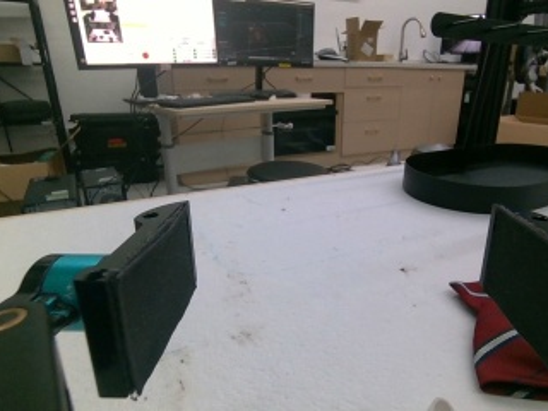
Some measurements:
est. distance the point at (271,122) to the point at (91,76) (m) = 1.5
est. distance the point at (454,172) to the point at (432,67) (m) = 3.2
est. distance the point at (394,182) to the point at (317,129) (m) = 2.6
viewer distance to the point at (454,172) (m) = 0.5
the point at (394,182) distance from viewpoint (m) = 0.5
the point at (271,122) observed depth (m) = 2.1
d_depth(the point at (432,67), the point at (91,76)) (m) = 0.4
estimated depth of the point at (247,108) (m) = 1.5
